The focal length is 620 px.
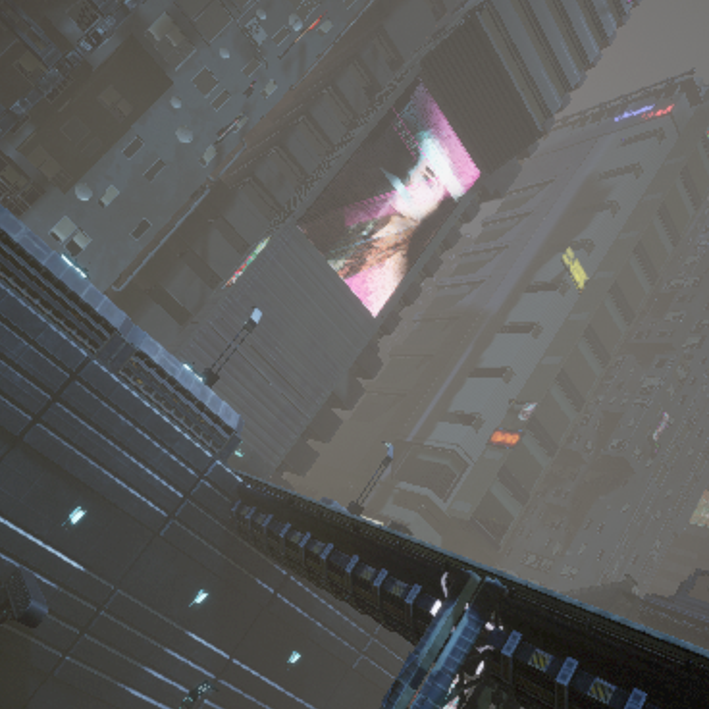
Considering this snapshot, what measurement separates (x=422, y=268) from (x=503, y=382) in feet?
60.7

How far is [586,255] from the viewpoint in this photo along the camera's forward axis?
68731 mm

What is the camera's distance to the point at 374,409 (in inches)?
2898

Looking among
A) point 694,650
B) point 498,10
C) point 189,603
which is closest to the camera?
point 694,650

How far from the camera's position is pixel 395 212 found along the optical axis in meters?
64.7

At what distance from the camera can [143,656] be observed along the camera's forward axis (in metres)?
22.0

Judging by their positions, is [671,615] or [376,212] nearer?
[671,615]

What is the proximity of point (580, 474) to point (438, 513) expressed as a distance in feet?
79.2

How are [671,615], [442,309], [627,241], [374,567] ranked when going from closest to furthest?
[374,567] < [671,615] < [627,241] < [442,309]

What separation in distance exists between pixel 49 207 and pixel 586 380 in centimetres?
5255

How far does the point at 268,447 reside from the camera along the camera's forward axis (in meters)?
37.4

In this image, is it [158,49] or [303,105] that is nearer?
[158,49]

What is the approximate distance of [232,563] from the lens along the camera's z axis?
949 inches

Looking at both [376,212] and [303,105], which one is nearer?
[303,105]

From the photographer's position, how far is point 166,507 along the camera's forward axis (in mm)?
22616

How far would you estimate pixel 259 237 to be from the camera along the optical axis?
4050 centimetres

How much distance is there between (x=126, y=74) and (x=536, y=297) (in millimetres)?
45270

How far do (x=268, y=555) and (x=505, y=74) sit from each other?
36.5 meters

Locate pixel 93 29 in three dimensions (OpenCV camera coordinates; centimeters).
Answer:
(-1345, -1633, 3366)

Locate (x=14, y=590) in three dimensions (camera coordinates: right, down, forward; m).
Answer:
(-10.77, 7.51, 18.33)

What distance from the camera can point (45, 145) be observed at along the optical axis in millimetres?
36244

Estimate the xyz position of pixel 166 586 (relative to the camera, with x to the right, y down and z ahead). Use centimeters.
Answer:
(-731, 910, 2275)

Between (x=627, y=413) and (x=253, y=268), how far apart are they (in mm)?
52048
